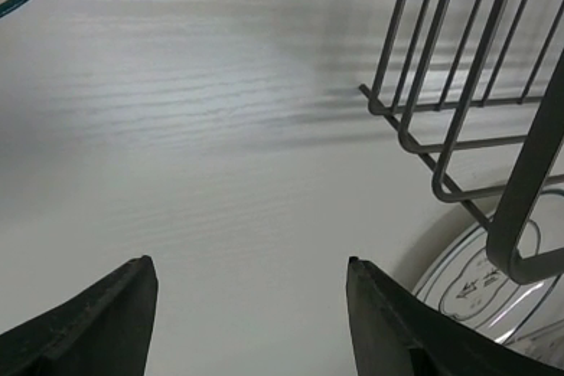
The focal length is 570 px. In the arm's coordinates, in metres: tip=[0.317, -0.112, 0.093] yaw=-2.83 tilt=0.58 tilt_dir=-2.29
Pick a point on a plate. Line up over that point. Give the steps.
Plate: pixel (462, 285)
Going straight down, the gripper lands at: (137, 133)
Error right in the picture: about 0.218 m
Error up in the picture: about -0.182 m
Picture right, in the arm's axes = (cos(yaw), sin(yaw)) = (cos(-2.83), sin(-2.83)) = (-0.952, -0.307)
Picture up, in the arm's axes = (-sin(yaw), cos(yaw)) = (0.307, -0.952)
Move = error right * picture right + error up * picture up = 0.218 * (-0.952, -0.307) + (-0.182) * (0.307, -0.952) = (-0.263, 0.106) m
Goal = tip + move = (0.317, -0.112) + (-0.263, 0.106) = (0.054, -0.006) m
Distance to move = sqrt((-0.263)^2 + 0.106^2) = 0.284 m
Lined up already (within 0.02 m)? 0.284 >= 0.02, so no
